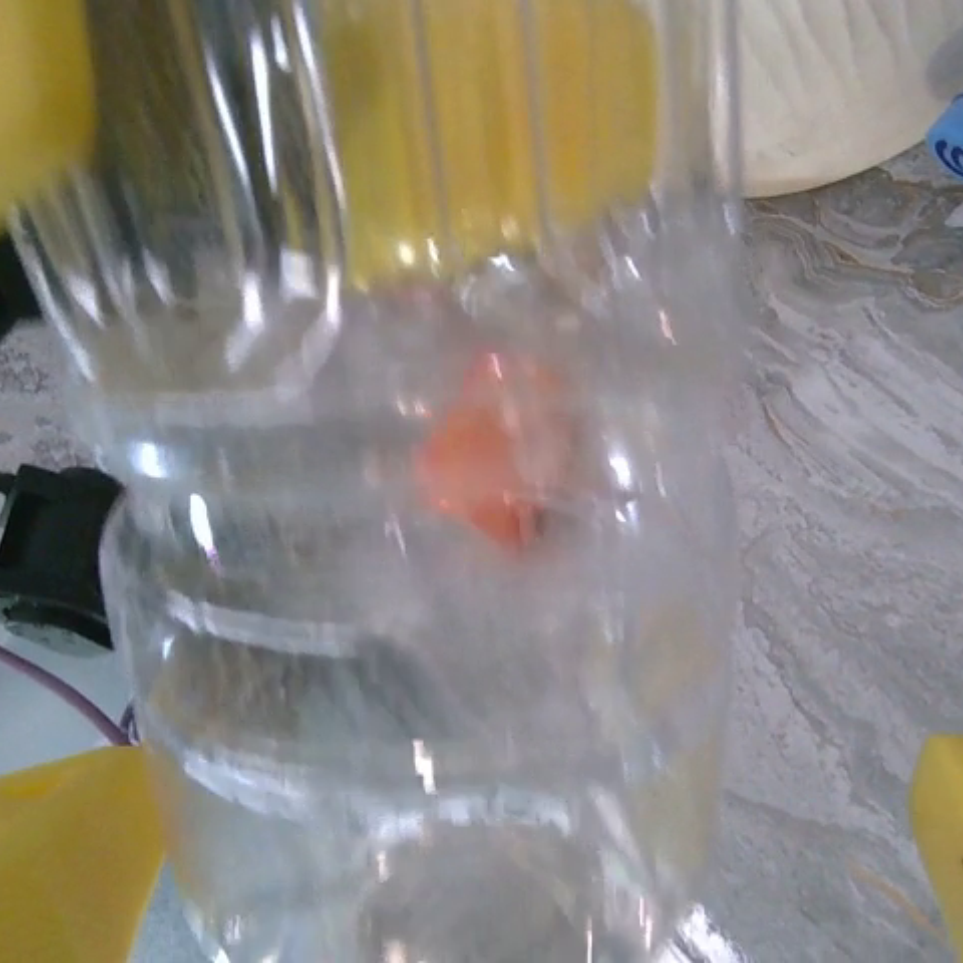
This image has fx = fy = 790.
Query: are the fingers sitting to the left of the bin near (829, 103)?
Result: yes
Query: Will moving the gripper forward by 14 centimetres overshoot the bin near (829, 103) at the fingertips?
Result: no
